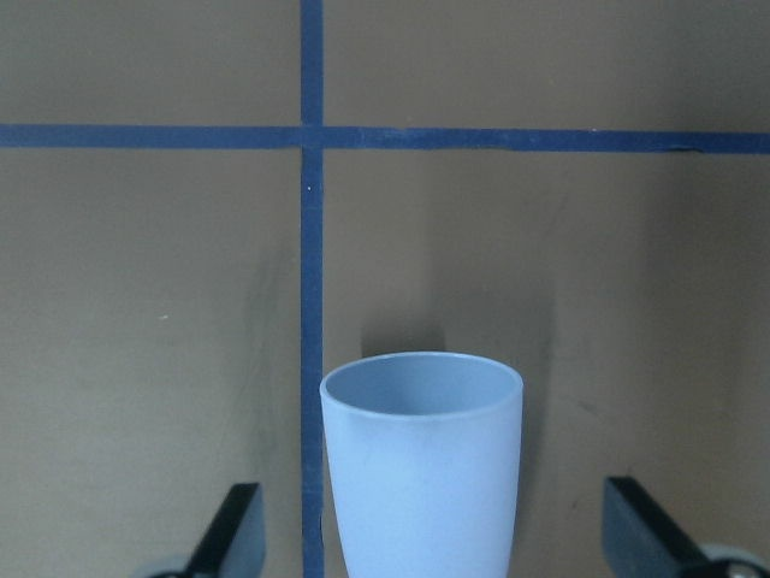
(1) Before approaching the cup at [424, 424], how far must I move horizontally and vertically to be lined up, in mm?
Solution: left by 0 / up by 11
(2) In this picture, how far from the camera is the cup at [424, 424], in mm? Number only.
Solution: 184
